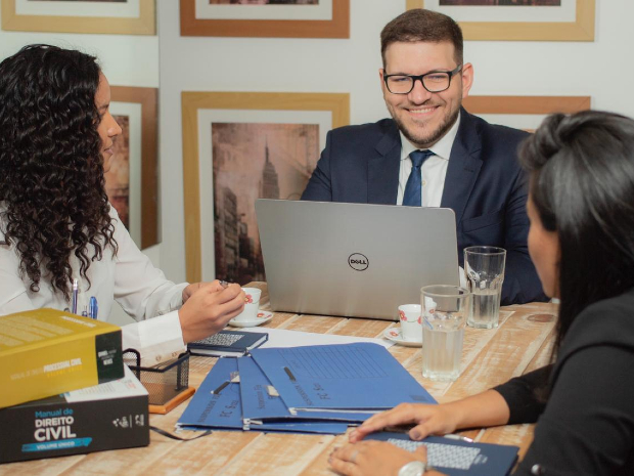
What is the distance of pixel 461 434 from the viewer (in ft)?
3.88

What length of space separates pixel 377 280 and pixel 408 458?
726 millimetres

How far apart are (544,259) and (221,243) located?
2.25 m

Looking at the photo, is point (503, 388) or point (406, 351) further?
point (406, 351)

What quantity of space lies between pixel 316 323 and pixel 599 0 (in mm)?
1758

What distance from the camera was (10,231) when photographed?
1.59 m

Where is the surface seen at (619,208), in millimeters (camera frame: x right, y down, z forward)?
(353, -35, 922)

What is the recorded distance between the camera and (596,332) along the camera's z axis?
899 mm

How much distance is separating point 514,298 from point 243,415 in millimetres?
975

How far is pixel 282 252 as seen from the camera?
5.86 feet

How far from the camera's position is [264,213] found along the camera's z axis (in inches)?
69.4

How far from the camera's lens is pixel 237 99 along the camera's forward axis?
10.0ft

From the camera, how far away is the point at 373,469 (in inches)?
40.3

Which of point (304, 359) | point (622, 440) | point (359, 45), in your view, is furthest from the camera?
point (359, 45)

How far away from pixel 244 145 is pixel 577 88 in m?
1.26

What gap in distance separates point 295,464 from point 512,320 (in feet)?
2.92

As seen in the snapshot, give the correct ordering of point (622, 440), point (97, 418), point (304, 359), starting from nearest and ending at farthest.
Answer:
point (622, 440)
point (97, 418)
point (304, 359)

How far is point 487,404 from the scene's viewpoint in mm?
1209

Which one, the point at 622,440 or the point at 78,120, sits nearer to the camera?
the point at 622,440

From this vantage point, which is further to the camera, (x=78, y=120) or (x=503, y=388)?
(x=78, y=120)

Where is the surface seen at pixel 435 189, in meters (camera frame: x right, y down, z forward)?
(0.36, -0.15, 2.43)

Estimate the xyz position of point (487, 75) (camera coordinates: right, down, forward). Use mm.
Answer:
(622, -594, 2878)

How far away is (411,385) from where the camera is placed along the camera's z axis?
4.41 feet
